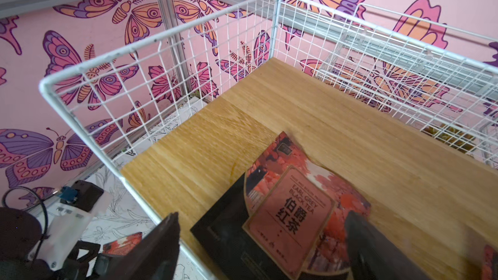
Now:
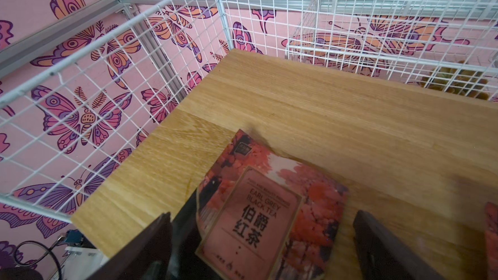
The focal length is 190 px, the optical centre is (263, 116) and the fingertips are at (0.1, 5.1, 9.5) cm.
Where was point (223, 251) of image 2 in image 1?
[266, 231]
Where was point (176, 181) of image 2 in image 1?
[222, 162]
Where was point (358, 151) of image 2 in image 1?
[380, 176]
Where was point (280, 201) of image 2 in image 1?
[318, 201]
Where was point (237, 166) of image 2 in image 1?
[281, 162]
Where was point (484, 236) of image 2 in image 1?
[480, 267]
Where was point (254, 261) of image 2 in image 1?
[293, 245]
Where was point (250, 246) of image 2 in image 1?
[290, 232]
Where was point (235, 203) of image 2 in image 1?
[279, 193]
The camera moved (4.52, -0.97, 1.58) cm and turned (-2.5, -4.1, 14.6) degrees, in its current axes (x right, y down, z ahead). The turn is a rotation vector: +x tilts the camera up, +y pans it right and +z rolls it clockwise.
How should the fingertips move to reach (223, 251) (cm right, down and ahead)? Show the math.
In image 1: (266, 231)
Lens distortion: small
Without the rotation = (266, 231) rotated by (2.5, 4.1, -14.6) degrees = (307, 215)
Parallax in x = 307 - 223 = 84 px
Pixels from centre = 307 - 263 = 44 px
Depth = (focal length * move right - pixels from centre * move ahead) / parallax = (190 * 4.52 - 44 * 1.58) / 84 = (858.8 - 69.52) / 84 = 789.28 / 84 = 9.4 cm
Right of the camera: about -2.0 cm
Down from the camera: about 6.2 cm
Offset = (right, down, depth) - fingertips = (-2.0, 6.2, 9.4) - (0.1, 5.1, 9.5) = (-2.1, 1.1, -0.1) cm
Between the fingers? maybe
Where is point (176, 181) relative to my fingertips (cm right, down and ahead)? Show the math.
In image 1: (222, 162)
Lens distortion: small
Without the rotation = (222, 162) rotated by (2.5, 4.1, -14.6) degrees = (248, 160)
Parallax in x = 248 - 176 = 72 px
Pixels from centre = 248 - 263 = -15 px
Depth = (focal length * move right - pixels from centre * move ahead) / parallax = (190 * 4.52 - (-15) * 1.58) / 72 = (858.8 - (-23.7)) / 72 = 882.5 / 72 = 12.3 cm
Right of the camera: about -5.6 cm
Down from the camera: about 3.9 cm
Offset = (right, down, depth) - fingertips = (-5.6, 3.9, 12.3) - (0.1, 5.1, 9.5) = (-5.7, -1.2, 2.8) cm
Between the fingers? no
